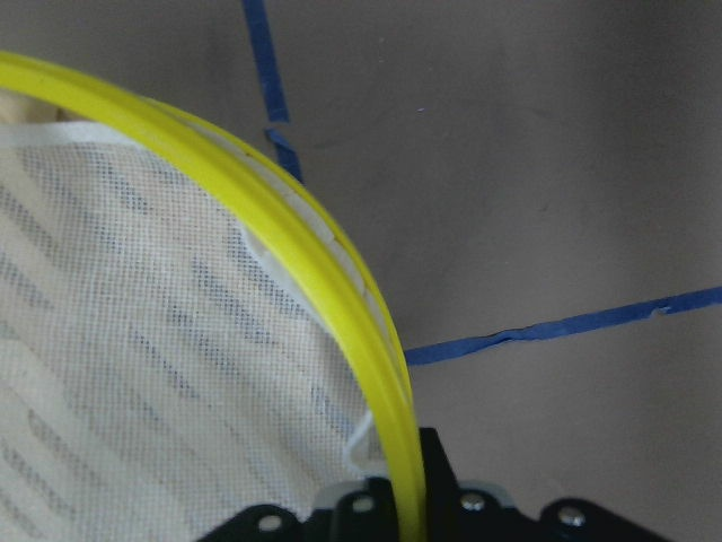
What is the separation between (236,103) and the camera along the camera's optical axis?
255 mm

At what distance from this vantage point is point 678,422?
29.9cm

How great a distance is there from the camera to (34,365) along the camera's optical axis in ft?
0.512

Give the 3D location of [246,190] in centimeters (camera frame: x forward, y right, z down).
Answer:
(11.1, -2.5, -1.7)

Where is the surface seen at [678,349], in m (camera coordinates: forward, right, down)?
(0.290, 0.175, 0.043)

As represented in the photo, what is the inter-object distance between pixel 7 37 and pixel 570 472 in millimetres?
369

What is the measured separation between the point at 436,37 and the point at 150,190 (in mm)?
172

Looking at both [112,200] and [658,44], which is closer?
[112,200]

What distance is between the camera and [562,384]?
0.291 meters

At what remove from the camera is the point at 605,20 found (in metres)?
0.255

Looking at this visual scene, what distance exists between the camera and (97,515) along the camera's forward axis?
16.6 cm

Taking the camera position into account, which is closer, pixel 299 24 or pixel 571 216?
pixel 299 24

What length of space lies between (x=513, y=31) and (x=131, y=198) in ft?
0.660

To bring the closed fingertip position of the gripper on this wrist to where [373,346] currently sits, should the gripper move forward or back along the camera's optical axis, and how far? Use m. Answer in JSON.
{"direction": "back", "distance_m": 0.043}

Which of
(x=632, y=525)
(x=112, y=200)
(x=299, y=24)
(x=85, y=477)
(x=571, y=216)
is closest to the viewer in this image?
(x=632, y=525)

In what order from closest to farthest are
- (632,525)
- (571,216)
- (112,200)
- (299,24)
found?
1. (632,525)
2. (112,200)
3. (299,24)
4. (571,216)

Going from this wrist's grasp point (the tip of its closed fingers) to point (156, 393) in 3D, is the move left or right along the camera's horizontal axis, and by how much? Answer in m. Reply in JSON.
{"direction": "left", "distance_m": 0.075}

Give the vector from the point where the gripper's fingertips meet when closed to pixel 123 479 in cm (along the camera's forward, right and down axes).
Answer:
(0.3, -8.7, 0.7)

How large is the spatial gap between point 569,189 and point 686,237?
0.231ft

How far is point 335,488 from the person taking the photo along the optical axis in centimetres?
12.2

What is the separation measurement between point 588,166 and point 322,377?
19.3 cm

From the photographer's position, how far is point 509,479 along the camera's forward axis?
0.301 metres

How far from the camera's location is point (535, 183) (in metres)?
0.269

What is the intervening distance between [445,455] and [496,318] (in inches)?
6.07

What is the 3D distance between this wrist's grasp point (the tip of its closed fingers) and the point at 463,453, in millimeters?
150

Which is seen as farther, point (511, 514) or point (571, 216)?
point (571, 216)

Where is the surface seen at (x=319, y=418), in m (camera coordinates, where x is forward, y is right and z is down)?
(0.152, -0.013, 0.043)
